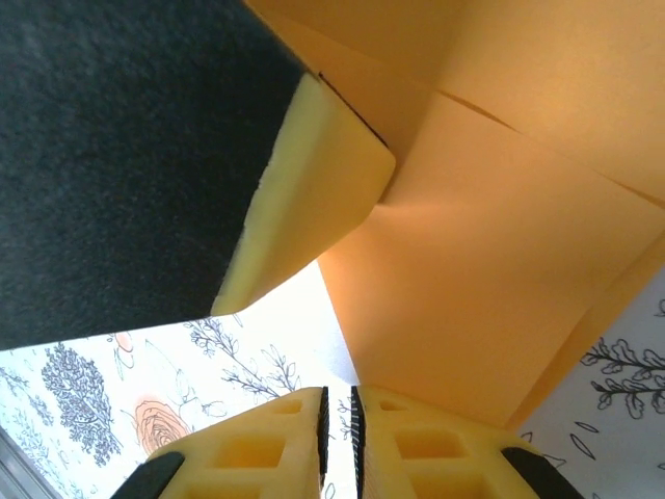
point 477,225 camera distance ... 7.6cm
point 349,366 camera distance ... 10.0cm
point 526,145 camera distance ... 6.9cm
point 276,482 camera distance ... 5.6cm
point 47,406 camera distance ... 20.3cm
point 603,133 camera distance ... 6.3cm
